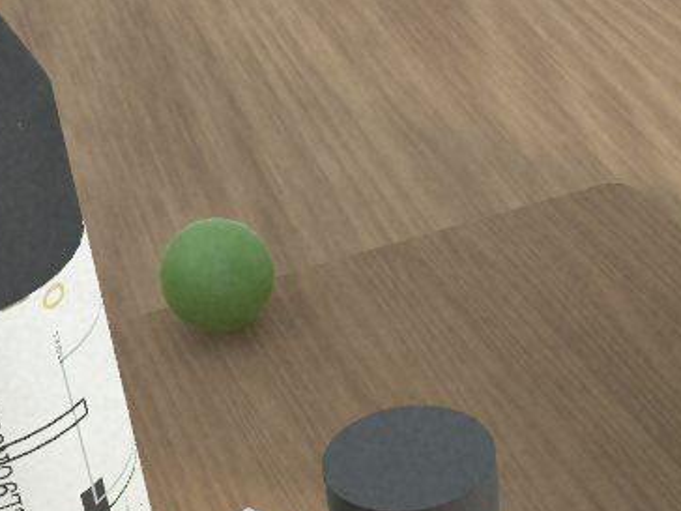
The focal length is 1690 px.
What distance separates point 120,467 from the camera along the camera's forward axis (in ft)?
1.393

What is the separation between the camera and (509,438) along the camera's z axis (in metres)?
0.564

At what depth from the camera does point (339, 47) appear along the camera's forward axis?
0.870 metres

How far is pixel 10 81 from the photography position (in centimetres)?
37.4

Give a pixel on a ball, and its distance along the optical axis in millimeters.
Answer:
[216, 276], 618 millimeters

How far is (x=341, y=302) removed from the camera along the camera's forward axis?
65.3 cm

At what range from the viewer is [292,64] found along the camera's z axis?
85.9 centimetres

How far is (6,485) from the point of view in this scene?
15.63 inches
